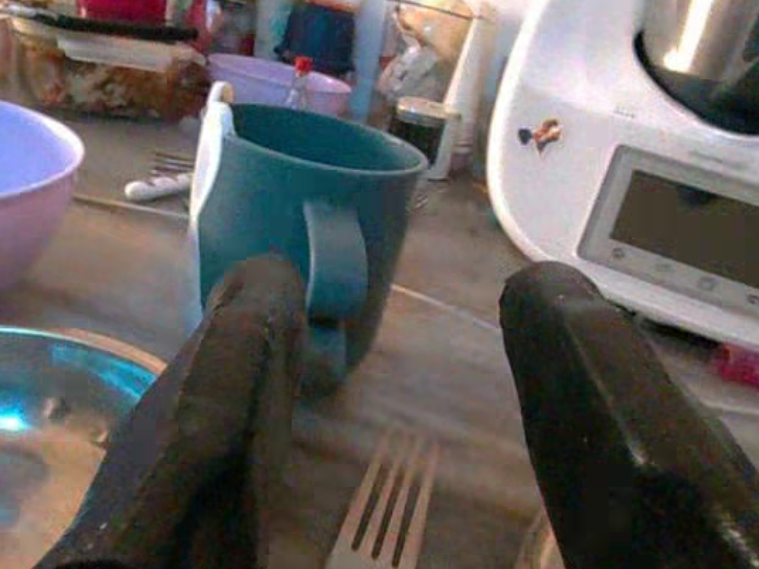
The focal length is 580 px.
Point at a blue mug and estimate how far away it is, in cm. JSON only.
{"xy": [310, 188], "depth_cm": 16.9}
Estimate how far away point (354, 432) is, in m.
0.195
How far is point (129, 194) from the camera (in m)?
0.343
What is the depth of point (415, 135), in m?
0.541
